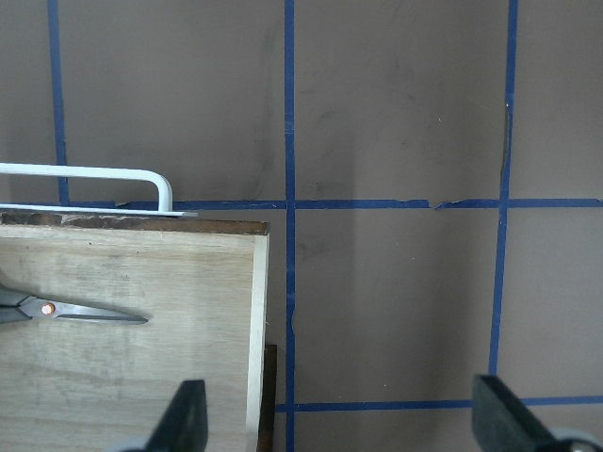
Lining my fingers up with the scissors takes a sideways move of 0.239 meters to the left.
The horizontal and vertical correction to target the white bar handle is 0.231 meters to the left and 0.086 meters up.
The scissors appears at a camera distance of 0.347 meters.
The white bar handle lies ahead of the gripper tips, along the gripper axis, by 0.168 meters.
